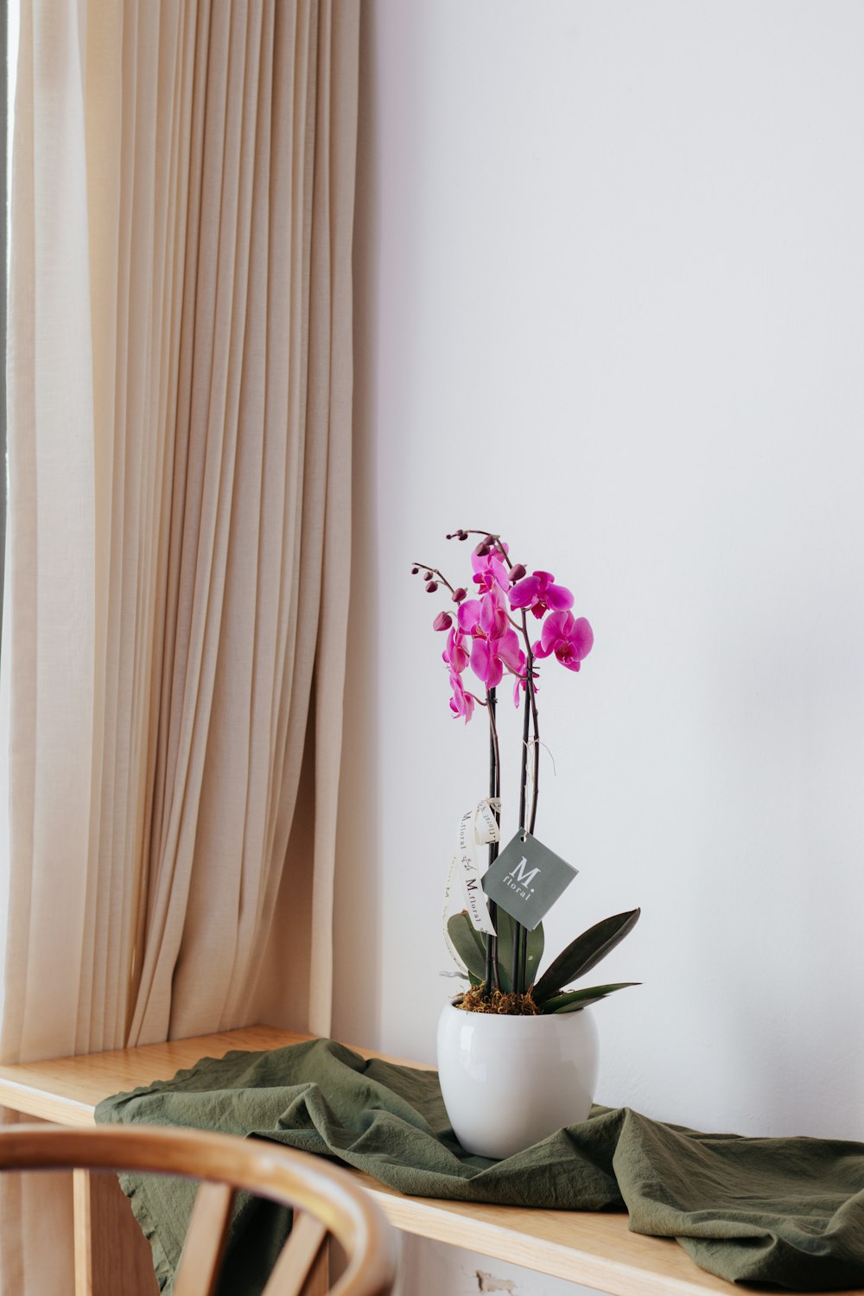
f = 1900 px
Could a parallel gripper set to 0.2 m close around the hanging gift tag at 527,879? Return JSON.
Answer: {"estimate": true}
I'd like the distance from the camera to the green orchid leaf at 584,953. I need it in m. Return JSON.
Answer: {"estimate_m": 1.79}
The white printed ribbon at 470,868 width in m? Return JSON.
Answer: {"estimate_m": 0.03}
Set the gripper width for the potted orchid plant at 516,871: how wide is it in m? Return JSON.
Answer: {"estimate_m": 0.18}
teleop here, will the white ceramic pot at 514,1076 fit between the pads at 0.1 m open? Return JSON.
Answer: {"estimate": false}
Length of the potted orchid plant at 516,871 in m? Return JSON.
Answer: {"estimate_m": 0.58}
